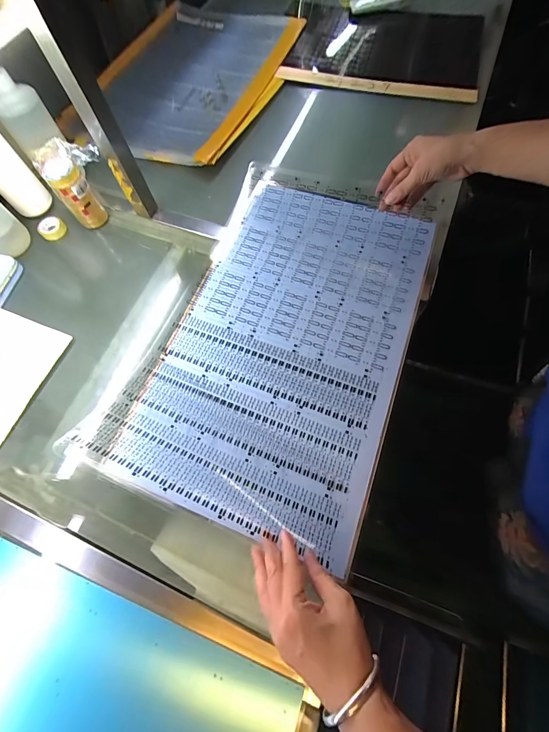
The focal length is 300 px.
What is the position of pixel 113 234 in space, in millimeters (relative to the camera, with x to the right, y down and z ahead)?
(-295, -240, 552)

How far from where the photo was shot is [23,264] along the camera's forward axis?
527 mm

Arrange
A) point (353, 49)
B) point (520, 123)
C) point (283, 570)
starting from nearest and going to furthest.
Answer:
point (283, 570) → point (520, 123) → point (353, 49)

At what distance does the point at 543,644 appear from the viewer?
2.294 feet

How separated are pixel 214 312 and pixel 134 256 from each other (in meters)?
0.20

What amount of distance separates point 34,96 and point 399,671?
1.24 m

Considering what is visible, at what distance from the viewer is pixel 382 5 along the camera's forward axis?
752 mm

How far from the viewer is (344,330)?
44.2 centimetres

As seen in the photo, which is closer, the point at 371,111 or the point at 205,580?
the point at 205,580

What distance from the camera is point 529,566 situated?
14.57 inches

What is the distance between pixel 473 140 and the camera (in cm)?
36.4

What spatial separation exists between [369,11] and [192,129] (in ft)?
1.92

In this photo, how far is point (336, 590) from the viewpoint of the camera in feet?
0.90

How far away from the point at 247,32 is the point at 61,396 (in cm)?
95.6

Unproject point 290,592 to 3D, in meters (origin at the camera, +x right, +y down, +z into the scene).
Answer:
(0.013, 0.196, 0.262)

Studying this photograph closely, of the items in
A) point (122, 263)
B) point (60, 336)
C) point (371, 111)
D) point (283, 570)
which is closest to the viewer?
point (283, 570)

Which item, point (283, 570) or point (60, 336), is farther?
point (60, 336)

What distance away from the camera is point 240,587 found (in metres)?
0.34

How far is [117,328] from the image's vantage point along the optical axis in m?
0.47

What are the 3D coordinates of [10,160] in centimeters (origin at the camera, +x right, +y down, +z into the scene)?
(-44.2, -34.4, 50.6)

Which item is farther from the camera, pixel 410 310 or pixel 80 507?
pixel 410 310

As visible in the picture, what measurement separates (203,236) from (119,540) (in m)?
0.47

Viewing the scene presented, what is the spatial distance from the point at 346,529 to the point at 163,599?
0.715 feet
